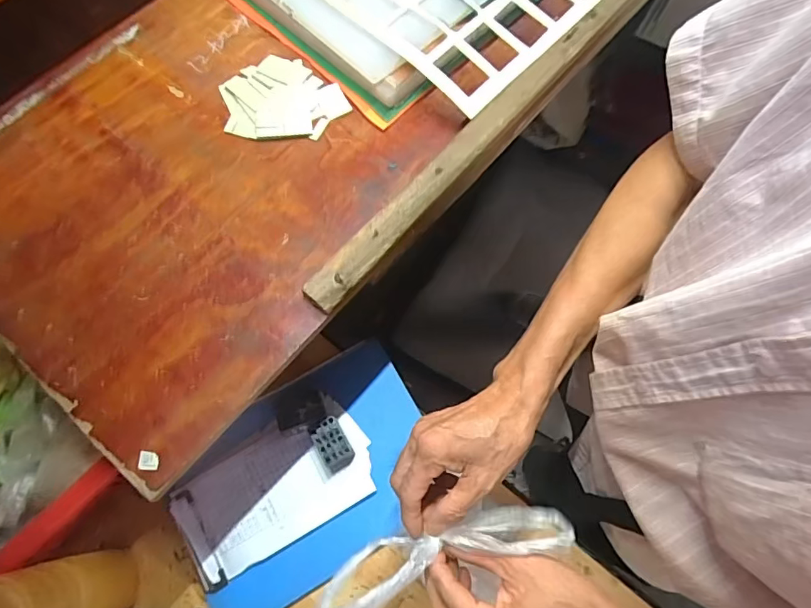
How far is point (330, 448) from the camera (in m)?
0.590
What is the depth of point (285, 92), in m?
0.549
